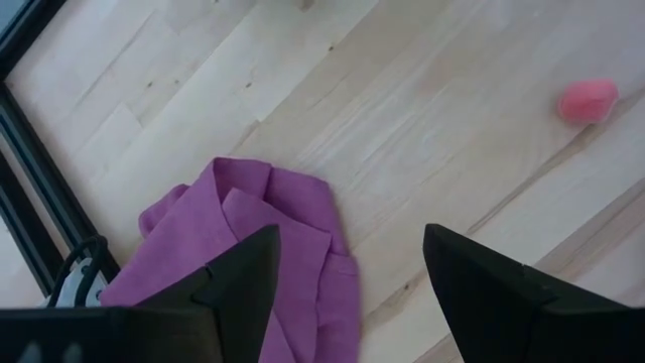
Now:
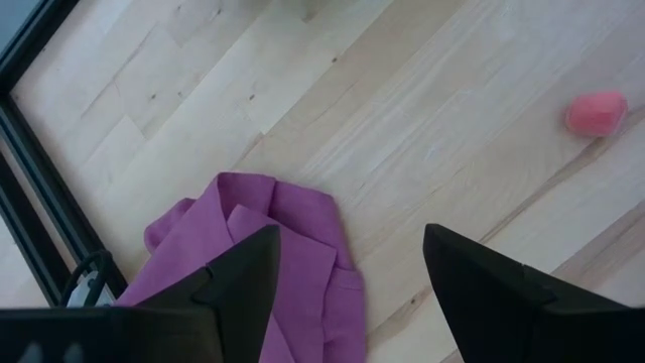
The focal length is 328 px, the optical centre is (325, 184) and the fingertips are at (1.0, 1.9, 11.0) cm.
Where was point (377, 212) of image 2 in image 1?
[372, 198]
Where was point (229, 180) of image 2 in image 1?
[224, 166]
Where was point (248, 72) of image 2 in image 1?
[246, 59]
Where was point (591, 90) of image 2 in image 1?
[583, 79]
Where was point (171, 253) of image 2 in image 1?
[165, 238]
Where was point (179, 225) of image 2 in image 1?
[174, 210]
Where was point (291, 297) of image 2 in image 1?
[286, 282]
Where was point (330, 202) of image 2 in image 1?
[325, 188]
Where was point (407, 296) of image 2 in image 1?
[401, 282]
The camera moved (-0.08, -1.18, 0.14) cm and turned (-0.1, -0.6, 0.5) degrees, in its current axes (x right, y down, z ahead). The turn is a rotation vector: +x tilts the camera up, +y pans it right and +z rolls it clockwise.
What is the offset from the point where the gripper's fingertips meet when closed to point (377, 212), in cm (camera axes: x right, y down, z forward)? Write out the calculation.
Same point in image 1: (372, 198)
Lens distortion: small
With the camera's turn undone = (372, 198) rotated by (0.1, 0.6, -0.5) degrees = (376, 197)
Disparity in y = 197 - 212 = -15 px
Pixels from centre = 197 - 184 = 13 px
Depth = (focal length × move down - pixels from centre × move ahead) / disparity = (328 × (-1.18) - 13 × 0.14) / (-15) = (-387.04 - 1.82) / (-15) = -388.86 / (-15) = 25.9 cm
Right of the camera = (x - centre x) × depth / focal length = (377 - 325) × 25.9 / 328 = 4.1 cm
Down from the camera = (y - centre y) × depth / focal length = (212 - 184) × 25.9 / 328 = 2.2 cm
From the fingertips = (right, down, depth) - fingertips = (4.1, 2.2, 25.9) - (1.0, 1.9, 11.0) = (3.1, 0.3, 14.9) cm
If I closed now, would that point be between the fingertips? no
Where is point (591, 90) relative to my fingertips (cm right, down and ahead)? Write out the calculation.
Same point in image 1: (583, 79)
Lens distortion: small, but there's too little parallax to triangulate reliably
Estimated depth ≈ 22.8 cm
Right of the camera ≈ 18.8 cm
Down from the camera ≈ -6.6 cm
From the fingertips = (right, down, depth) - fingertips = (18.8, -6.6, 22.8) - (1.0, 1.9, 11.0) = (17.8, -8.5, 11.8) cm
If I closed now, would that point be between the fingertips? no
